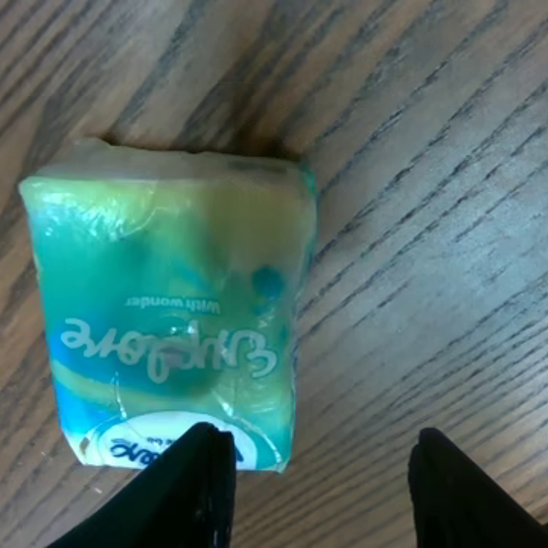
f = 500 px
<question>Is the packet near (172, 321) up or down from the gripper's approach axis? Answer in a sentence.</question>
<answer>To aim directly at the packet near (172, 321), the end effector must shift, in its own frame, up.</answer>
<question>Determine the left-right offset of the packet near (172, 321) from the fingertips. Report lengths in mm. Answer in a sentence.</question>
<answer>The left/right gap between the gripper fingers and the packet near (172, 321) measures 27 millimeters left.</answer>
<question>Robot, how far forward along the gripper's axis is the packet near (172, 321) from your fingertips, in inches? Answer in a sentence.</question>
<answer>Along the tool axis, the packet near (172, 321) sits beyond the tool tip by 0.5 inches.</answer>
